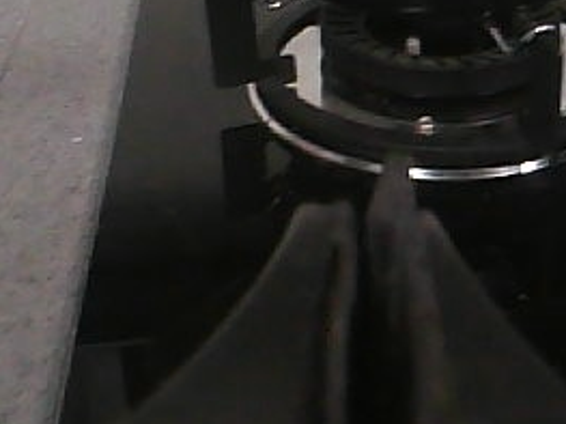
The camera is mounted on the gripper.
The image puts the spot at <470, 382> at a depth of 3.2 inches.
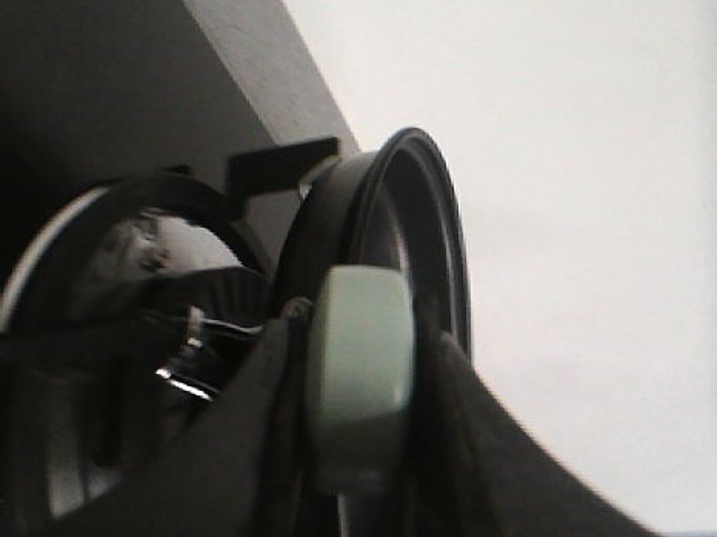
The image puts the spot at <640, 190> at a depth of 21.4 inches.
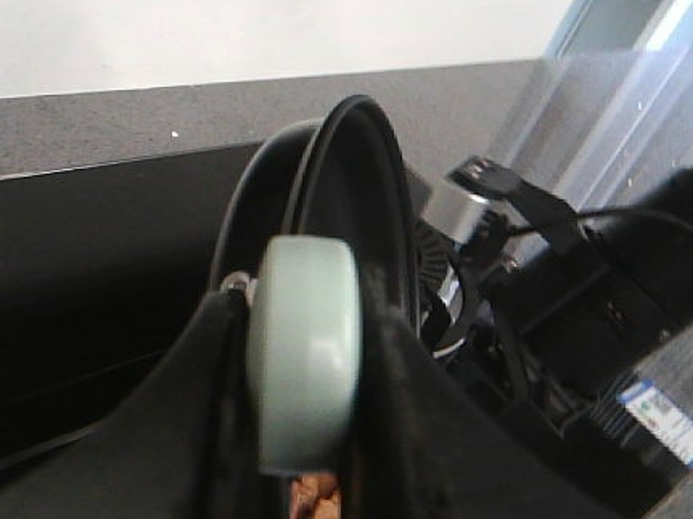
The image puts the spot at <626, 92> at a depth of 45.5 inches.
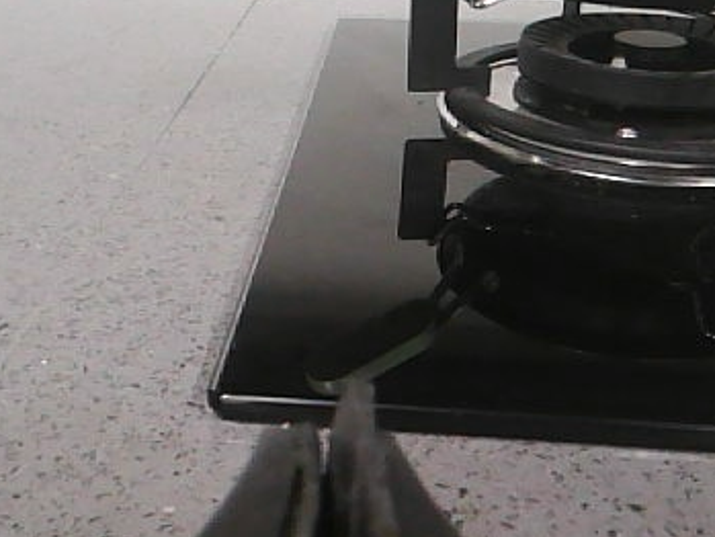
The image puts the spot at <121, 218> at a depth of 14.0 inches.
